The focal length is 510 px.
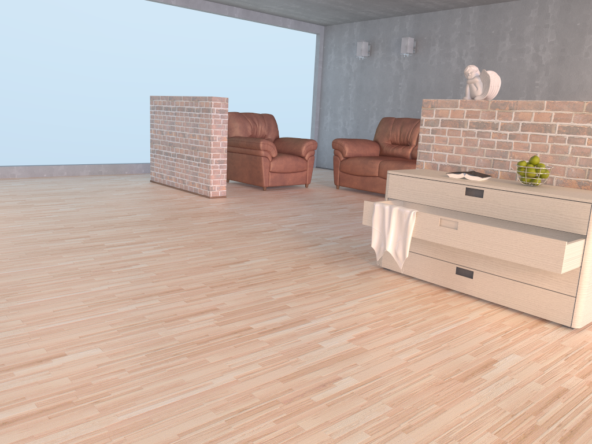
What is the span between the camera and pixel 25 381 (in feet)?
5.54

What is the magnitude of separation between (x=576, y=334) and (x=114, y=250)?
2.64 meters

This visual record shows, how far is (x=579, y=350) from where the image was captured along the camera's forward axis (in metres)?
2.16

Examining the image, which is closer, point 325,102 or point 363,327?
point 363,327

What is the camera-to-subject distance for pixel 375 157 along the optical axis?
6.34 meters

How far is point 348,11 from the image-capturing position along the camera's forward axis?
7.60 metres

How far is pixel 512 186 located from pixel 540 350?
85cm

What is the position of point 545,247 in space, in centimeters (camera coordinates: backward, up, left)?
(-220, -11, -107)

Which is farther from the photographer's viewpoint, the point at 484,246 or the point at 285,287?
the point at 285,287

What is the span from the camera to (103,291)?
255 centimetres

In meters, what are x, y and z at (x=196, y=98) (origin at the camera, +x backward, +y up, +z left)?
(-5.46, 1.31, 1.06)

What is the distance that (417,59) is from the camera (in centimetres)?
762

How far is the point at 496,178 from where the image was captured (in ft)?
9.61

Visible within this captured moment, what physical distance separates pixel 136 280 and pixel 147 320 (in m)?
0.57

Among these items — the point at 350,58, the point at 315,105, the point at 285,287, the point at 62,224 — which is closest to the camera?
the point at 285,287

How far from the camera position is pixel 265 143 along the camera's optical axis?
19.9 feet

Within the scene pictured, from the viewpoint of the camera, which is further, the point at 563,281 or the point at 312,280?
the point at 312,280

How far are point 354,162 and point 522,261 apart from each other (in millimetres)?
4218

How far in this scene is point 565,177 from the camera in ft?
9.01

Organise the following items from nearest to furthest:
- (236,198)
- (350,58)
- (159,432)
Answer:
(159,432), (236,198), (350,58)

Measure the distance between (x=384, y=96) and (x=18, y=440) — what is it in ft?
24.7

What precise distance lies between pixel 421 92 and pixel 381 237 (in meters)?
5.33

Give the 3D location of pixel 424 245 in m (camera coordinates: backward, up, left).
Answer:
(-2.92, -0.14, -0.73)
